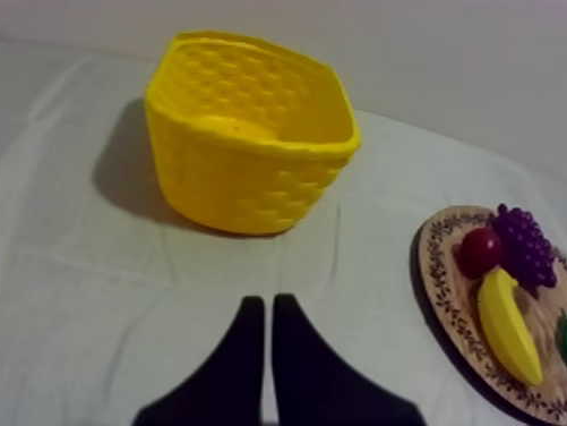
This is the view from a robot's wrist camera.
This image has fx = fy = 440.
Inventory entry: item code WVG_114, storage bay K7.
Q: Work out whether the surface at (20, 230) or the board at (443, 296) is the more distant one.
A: The board at (443, 296)
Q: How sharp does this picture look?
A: Somewhat soft and slightly blurry.
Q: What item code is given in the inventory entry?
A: The item code is WVG_114.
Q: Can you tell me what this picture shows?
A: A yellow basket and a round patterned plate of fruit sit on a pale surface, with dark gripper fingers in the foreground.
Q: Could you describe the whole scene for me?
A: An empty-looking yellow basket with a woven texture stands on a pale, slightly creased surface. To the right, partly cut off, is a round plate with a decorated rim holding a banana, purple grapes, a dark red round fruit and something green. Two dark gripper fingers reach in from the bottom edge.
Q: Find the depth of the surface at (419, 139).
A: 0.697 meters
